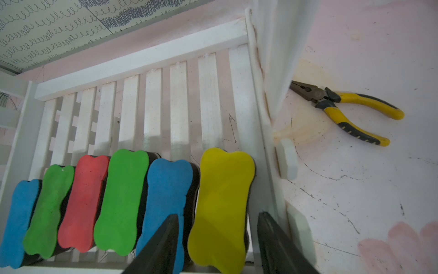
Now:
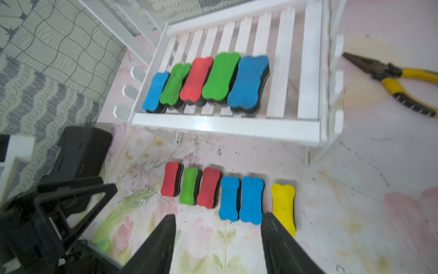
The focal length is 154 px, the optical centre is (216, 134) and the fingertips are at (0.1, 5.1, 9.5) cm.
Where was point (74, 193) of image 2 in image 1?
out of view
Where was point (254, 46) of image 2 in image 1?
[171, 118]
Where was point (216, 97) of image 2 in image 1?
[117, 249]
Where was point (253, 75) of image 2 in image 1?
[173, 201]
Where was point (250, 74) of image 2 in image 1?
[168, 198]
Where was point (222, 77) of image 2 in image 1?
[124, 204]
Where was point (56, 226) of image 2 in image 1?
out of view
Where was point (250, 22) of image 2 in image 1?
[159, 78]
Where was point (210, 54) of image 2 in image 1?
[109, 131]
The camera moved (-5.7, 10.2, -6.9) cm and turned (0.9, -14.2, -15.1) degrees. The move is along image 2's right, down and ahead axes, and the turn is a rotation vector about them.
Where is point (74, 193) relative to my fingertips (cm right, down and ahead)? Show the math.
In image 1: out of view, so can't triangulate
Estimated depth ≈ 18.9 cm
Right of the camera ≈ -17.6 cm
Down from the camera ≈ 6.9 cm
From the fingertips = (right, down, depth) − fingertips = (-17.6, 6.9, 18.9) − (0.1, 5.1, 9.5) = (-17.7, 1.8, 9.4) cm
Between the fingers? no
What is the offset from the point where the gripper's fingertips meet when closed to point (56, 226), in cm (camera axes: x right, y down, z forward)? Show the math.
In image 1: out of view, so can't triangulate
Estimated depth ≈ 17.2 cm
Right of the camera ≈ -18.1 cm
Down from the camera ≈ 9.7 cm
From the fingertips = (right, down, depth) − fingertips = (-18.1, 9.7, 17.2) − (0.1, 5.1, 9.5) = (-18.2, 4.6, 7.7) cm
Between the fingers? no
